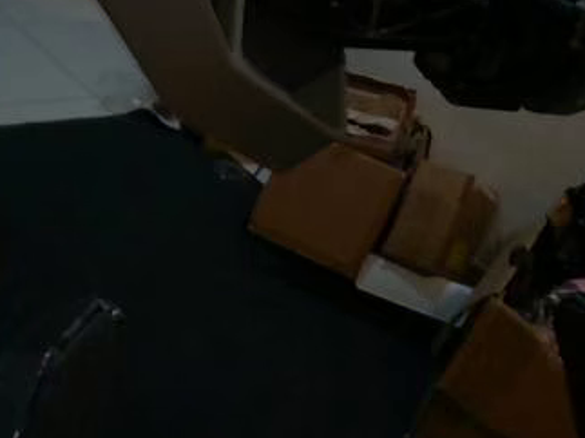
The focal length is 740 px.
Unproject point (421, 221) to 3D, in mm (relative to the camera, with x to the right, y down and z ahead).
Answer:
(205, 4, 1180)

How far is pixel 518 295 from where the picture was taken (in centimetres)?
102.0

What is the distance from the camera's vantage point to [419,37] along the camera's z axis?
0.213 m

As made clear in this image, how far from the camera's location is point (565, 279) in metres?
1.024

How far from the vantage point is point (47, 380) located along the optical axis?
7.9 cm

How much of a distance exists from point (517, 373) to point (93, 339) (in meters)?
0.897

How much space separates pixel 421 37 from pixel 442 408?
84.1 cm

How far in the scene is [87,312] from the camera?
94 mm

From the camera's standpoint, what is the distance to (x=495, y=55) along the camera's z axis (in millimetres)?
223

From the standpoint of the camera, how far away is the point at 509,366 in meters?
0.918

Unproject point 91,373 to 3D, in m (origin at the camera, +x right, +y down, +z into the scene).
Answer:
(-0.025, 0.020, 0.092)

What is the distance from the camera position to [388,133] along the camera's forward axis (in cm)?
120.7

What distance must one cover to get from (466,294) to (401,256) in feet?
0.395

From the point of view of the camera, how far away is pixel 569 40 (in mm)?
209

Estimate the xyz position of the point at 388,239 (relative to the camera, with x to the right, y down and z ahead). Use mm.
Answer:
(157, 34, 1211)
